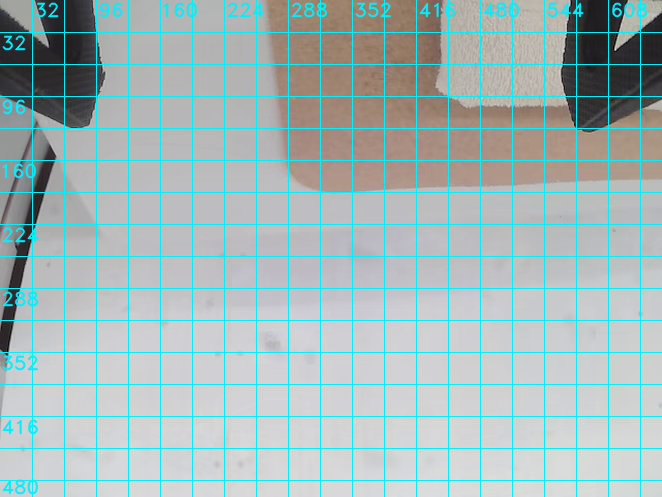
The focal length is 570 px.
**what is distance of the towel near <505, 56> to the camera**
30.7 centimeters.

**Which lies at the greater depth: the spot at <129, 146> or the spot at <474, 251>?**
The spot at <474, 251>.

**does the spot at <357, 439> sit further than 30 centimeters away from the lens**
Yes.

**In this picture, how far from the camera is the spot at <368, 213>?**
48.9 centimeters.

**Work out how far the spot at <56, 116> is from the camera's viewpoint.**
8.6 centimeters.

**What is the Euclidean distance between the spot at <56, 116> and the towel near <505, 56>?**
28.3 centimeters.

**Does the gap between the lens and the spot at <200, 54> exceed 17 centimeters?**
Yes.

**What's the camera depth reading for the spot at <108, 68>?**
33.4 centimeters.

